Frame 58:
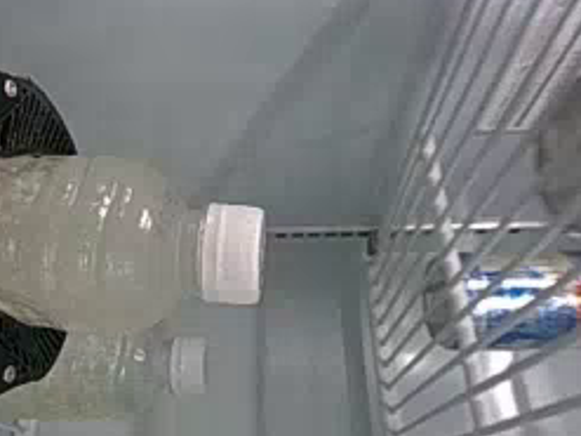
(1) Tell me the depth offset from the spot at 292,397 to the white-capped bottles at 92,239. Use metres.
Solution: Something like -0.286 m.
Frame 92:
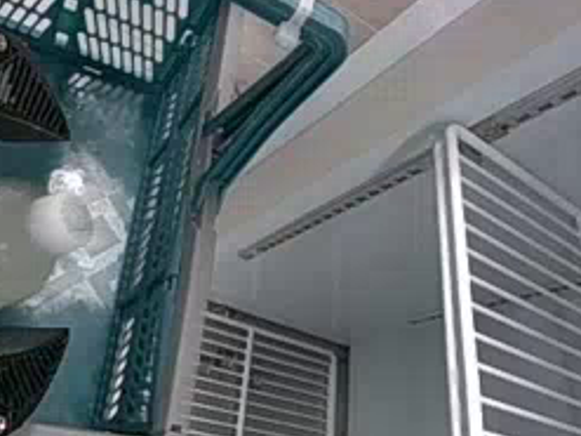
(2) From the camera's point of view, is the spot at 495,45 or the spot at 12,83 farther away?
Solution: The farther one is the spot at 495,45.
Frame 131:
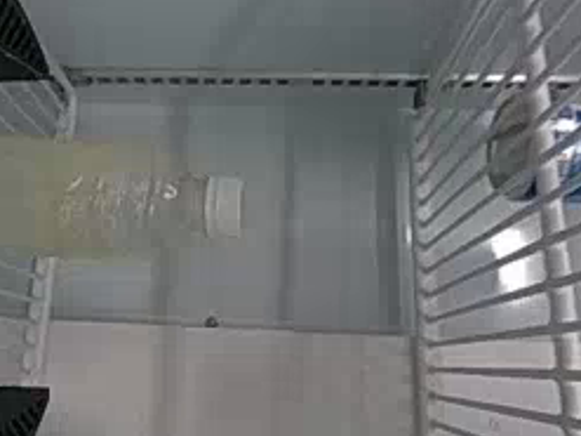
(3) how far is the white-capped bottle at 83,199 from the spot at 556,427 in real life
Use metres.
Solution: They're about 0.339 m apart.
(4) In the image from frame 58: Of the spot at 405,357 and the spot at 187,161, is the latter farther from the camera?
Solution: no
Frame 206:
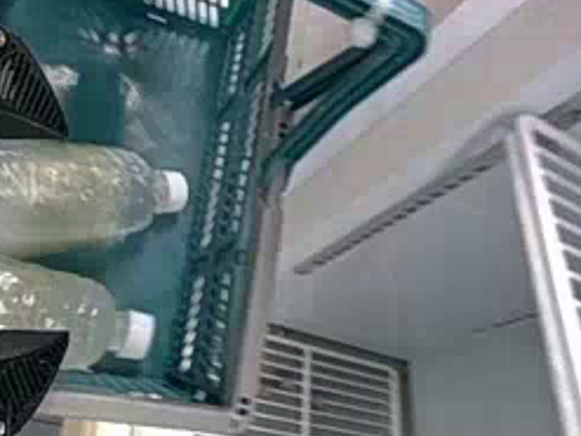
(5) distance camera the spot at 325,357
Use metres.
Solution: Its depth is about 0.745 m.
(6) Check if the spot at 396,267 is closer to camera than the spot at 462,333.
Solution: yes
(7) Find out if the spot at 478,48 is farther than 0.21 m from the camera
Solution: yes
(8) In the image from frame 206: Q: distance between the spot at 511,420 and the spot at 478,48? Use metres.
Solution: It comes to 0.512 m.
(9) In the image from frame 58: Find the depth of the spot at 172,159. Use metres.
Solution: Roughly 0.346 m.
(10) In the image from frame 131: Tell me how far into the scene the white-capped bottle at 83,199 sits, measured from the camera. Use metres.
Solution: Somewhere near 0.221 m.
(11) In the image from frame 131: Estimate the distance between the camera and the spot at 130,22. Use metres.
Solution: It's 0.333 m away.
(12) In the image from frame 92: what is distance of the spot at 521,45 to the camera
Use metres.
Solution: Roughly 0.301 m from the viewpoint.
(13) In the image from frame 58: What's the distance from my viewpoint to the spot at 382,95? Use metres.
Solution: 0.305 m.
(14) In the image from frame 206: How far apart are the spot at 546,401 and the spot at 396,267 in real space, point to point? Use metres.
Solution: Looks like 0.257 m.
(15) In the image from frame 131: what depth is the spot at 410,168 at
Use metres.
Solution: I'd estimate 0.400 m.
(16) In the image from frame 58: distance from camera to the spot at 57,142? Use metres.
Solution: 0.161 m or so.
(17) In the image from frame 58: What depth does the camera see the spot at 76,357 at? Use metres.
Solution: Its depth is about 0.245 m.
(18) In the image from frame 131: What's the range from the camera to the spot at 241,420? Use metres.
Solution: Its depth is about 0.353 m.
